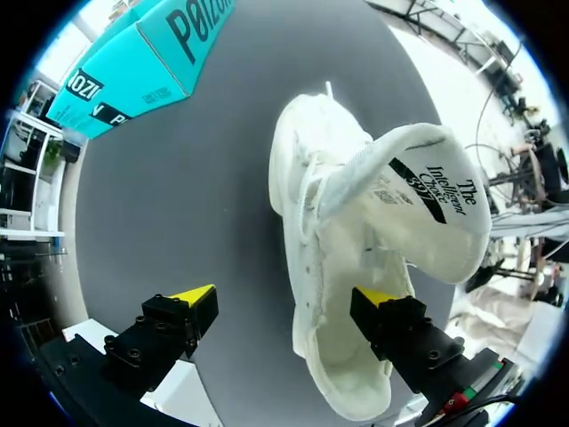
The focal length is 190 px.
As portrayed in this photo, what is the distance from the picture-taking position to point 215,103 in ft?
0.671

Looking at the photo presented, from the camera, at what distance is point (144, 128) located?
0.205m

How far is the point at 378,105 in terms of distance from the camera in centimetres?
20.1

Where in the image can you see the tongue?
(426, 200)

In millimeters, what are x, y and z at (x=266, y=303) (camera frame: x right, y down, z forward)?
(-20, 93, 187)

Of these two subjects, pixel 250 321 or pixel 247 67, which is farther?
pixel 247 67

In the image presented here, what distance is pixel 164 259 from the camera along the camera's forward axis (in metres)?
0.192

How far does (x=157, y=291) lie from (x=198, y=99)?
0.876ft

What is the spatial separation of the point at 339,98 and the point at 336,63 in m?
0.081

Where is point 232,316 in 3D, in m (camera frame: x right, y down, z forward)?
(-0.059, 0.112, 0.187)

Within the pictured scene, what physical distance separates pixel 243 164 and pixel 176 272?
0.493ft

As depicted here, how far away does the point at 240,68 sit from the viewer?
208 mm

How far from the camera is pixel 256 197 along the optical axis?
0.195 m

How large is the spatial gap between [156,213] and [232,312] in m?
0.152

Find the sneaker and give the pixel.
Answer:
(342, 268)

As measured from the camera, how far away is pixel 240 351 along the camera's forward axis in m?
0.183

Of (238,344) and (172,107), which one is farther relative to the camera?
(172,107)

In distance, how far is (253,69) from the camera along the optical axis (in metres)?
0.208
